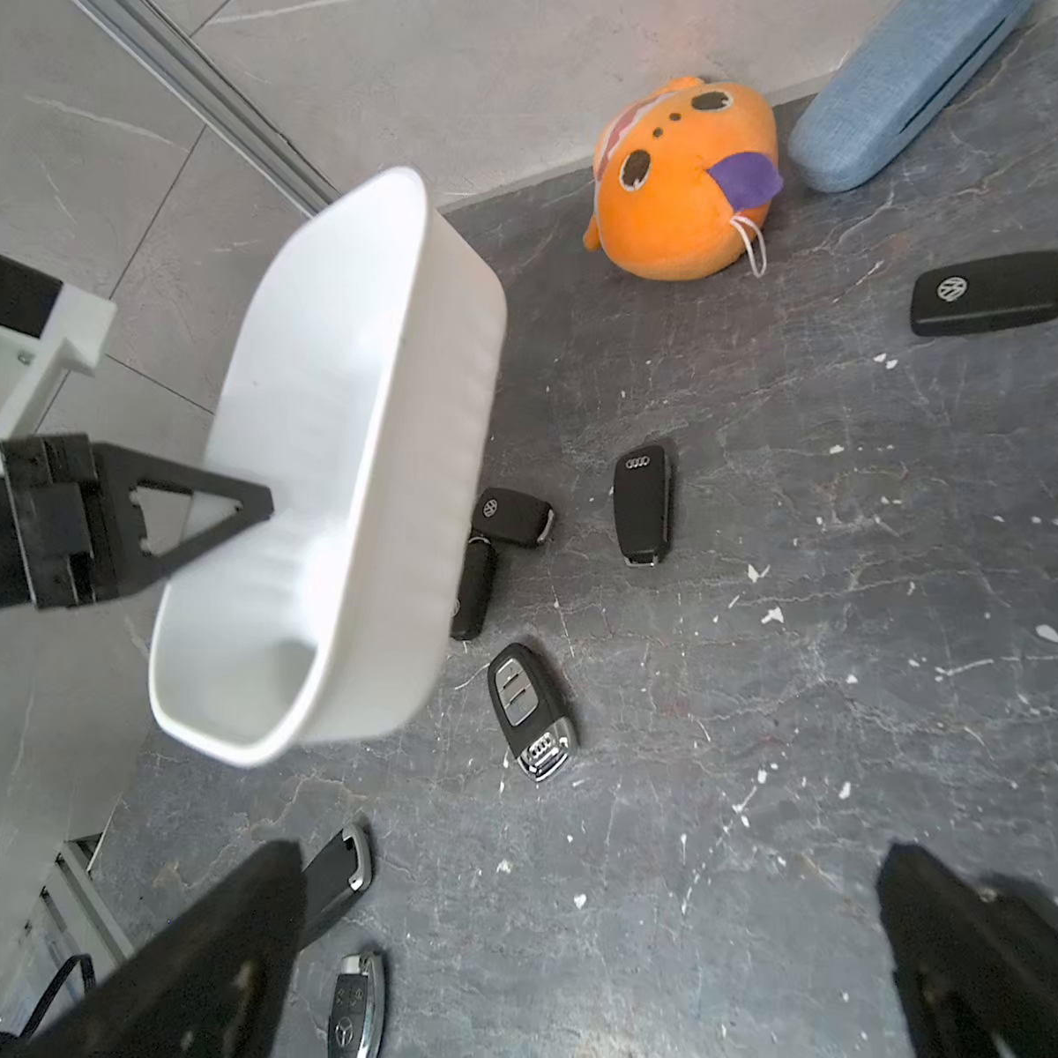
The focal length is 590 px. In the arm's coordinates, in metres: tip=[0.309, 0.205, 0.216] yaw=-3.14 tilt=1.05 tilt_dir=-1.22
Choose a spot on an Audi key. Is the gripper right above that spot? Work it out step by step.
Audi key: at (533, 711)
Going straight down, the gripper lands at: (846, 871)
Offset right in the picture ≈ -0.155 m
Offset up in the picture ≈ 0.073 m
Picture right, in the arm's axes = (cos(yaw), sin(yaw)) = (cos(-3.14), sin(-3.14)) = (-1.000, -0.002)
Picture up, in the arm's axes = (-sin(yaw), cos(yaw)) = (0.002, -1.000)
Move = offset right × picture right + offset up × picture up = -0.155 × (-1.000, -0.002) + 0.073 × (0.002, -1.000) = (0.155, -0.073) m
New position = tip + move = (0.309, 0.205) + (0.155, -0.073) = (0.464, 0.132) m
Distance to move = √(0.155² + (-0.073)²) = 0.171 m
Lined up (within 0.02 m)? 0.171 ≥ 0.02, so no
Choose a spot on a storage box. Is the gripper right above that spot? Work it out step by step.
Storage box: at (427, 438)
Going straight down, the gripper lands at: (846, 871)
Offset right in the picture ≈ -0.107 m
Offset up in the picture ≈ 0.142 m
Picture right, in the arm's axes = (cos(yaw), sin(yaw)) = (cos(-3.14), sin(-3.14)) = (-1.000, -0.002)
Picture up, in the arm's axes = (-sin(yaw), cos(yaw)) = (0.002, -1.000)
Move = offset right × picture right + offset up × picture up = -0.107 × (-1.000, -0.002) + 0.142 × (0.002, -1.000) = (0.107, -0.142) m
New position = tip + move = (0.309, 0.205) + (0.107, -0.142) = (0.416, 0.063) m
Distance to move = √(0.107² + (-0.142)²) = 0.178 m
Lined up (within 0.02 m)? 0.178 ≥ 0.02, so no
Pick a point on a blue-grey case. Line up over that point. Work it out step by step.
Blue-grey case: at (900, 90)
Going straight down, the gripper lands at: (846, 871)
Offset right in the picture ≈ 0.103 m
Offset up in the picture ≈ 0.365 m
Picture right, in the arm's axes = (cos(yaw), sin(yaw)) = (cos(-3.14), sin(-3.14)) = (-1.000, -0.002)
Picture up, in the arm's axes = (-sin(yaw), cos(yaw)) = (0.002, -1.000)
Move = offset right × picture right + offset up × picture up = 0.103 × (-1.000, -0.002) + 0.365 × (0.002, -1.000) = (-0.102, -0.365) m
New position = tip + move = (0.309, 0.205) + (-0.102, -0.365) = (0.207, -0.160) m
Distance to move = √((-0.102)² + (-0.365)²) = 0.379 m
Lined up to begin with (within 0.02 m)? 0.379 ≥ 0.02, so no
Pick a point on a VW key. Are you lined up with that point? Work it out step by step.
VW key: at (988, 294)
Going straight down, the gripper lands at: (846, 871)
Offset right in the picture ≈ 0.111 m
Offset up in the picture ≈ 0.231 m
Picture right, in the arm's axes = (cos(yaw), sin(yaw)) = (cos(-3.14), sin(-3.14)) = (-1.000, -0.002)
Picture up, in the arm's axes = (-sin(yaw), cos(yaw)) = (0.002, -1.000)
Move = offset right × picture right + offset up × picture up = 0.111 × (-1.000, -0.002) + 0.231 × (0.002, -1.000) = (-0.111, -0.231) m
New position = tip + move = (0.309, 0.205) + (-0.111, -0.231) = (0.198, -0.026) m
Distance to move = √((-0.111)² + (-0.231)²) = 0.256 m
Lined up (within 0.02 m)? 0.256 ≥ 0.02, so no
